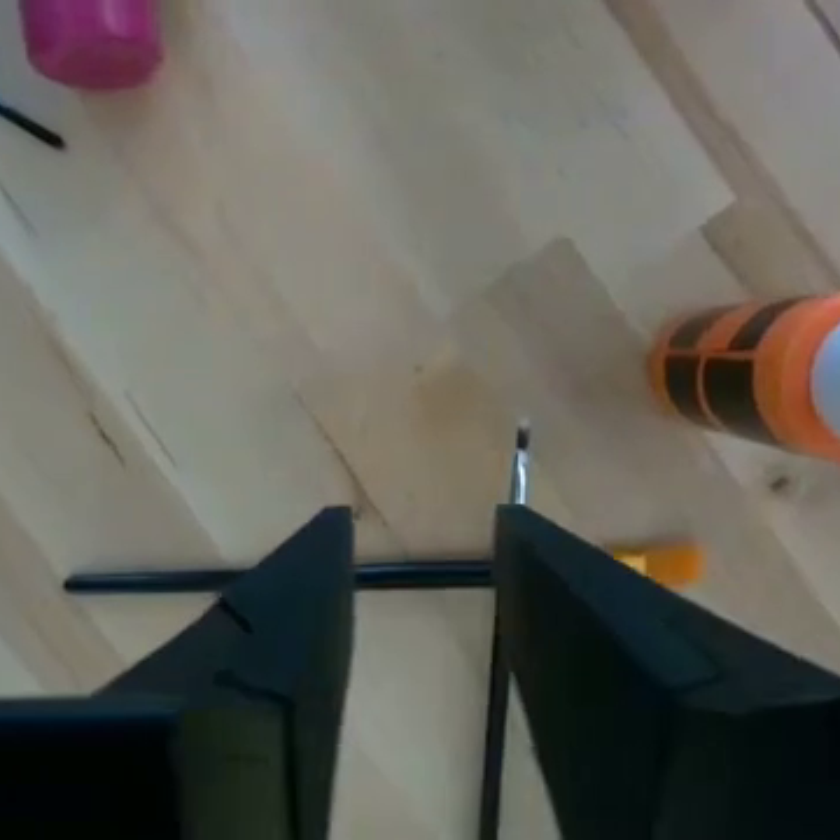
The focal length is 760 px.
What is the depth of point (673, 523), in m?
0.22
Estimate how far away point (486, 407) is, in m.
0.22
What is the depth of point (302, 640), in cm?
6.7
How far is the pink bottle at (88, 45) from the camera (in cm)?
18.4
